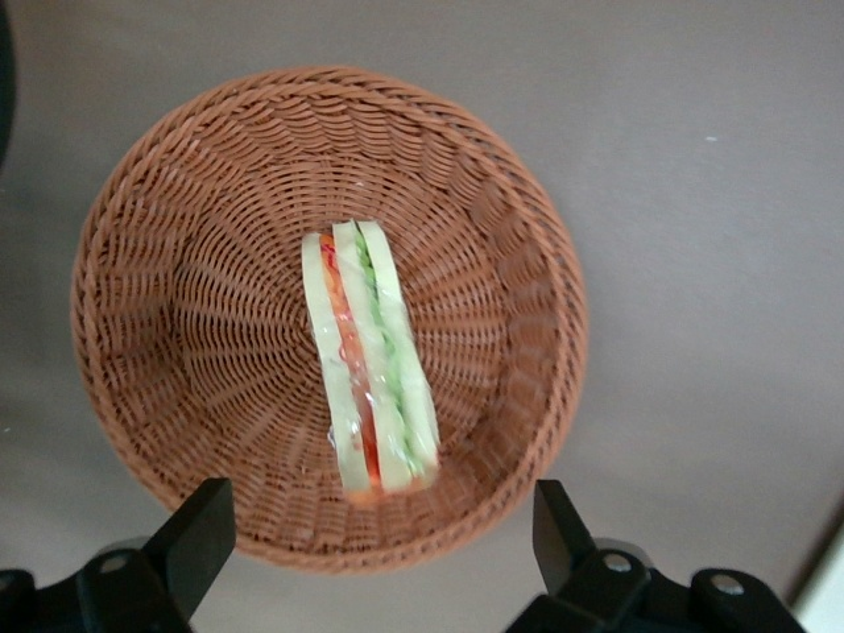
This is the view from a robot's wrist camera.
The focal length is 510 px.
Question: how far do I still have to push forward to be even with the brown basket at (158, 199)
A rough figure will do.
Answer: 148 millimetres.

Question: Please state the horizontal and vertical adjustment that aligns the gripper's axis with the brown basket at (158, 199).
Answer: 140 millimetres to the left, then 100 millimetres up.

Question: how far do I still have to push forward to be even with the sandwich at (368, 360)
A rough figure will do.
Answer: 93 millimetres.

